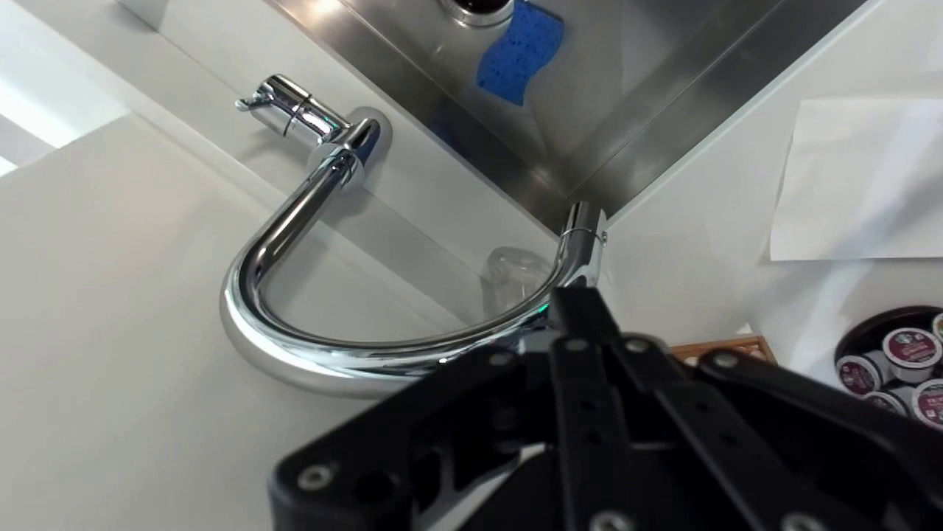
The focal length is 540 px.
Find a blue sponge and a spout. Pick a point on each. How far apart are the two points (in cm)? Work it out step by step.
Blue sponge: at (520, 51), depth ≈ 66.9 cm
Spout: at (325, 361), depth ≈ 25.6 cm
Offset across the image ≈ 33.7 cm
Depth offset = 66.9 − 25.6 = 41.3 cm
Straight-line distance = √(offset across the image² + depth offset²) = √(33.7² + 41.3²) = 53.3 cm
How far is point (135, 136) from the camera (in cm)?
46.8
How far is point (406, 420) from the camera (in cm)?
9.9
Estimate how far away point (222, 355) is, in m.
0.399
